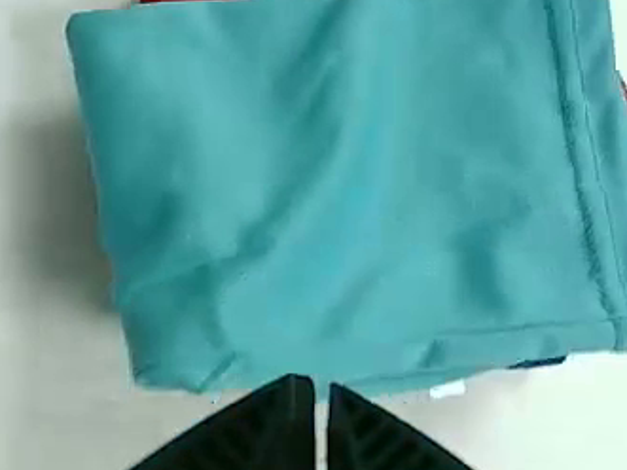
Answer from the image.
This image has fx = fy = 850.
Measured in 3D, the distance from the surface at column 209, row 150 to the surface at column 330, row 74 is 5 cm.
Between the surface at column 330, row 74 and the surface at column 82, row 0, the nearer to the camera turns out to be the surface at column 330, row 74.
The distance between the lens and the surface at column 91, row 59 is 26 cm.
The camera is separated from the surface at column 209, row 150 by 26 cm.
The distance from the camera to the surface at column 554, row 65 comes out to 28 cm.
